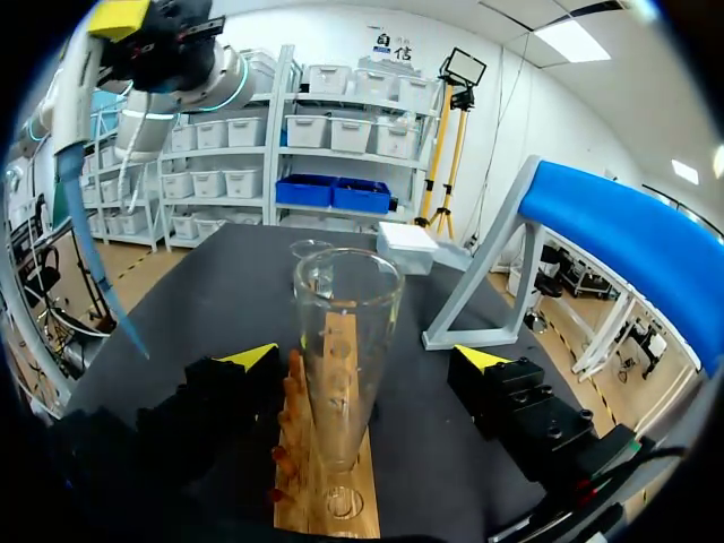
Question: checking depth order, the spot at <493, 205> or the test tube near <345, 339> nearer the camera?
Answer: test tube near <345, 339>

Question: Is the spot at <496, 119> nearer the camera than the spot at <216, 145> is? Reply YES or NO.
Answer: NO

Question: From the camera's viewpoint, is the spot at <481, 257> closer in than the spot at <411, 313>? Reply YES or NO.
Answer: YES

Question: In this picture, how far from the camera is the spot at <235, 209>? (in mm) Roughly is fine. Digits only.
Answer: 1944

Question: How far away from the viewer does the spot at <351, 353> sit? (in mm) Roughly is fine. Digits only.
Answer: 66

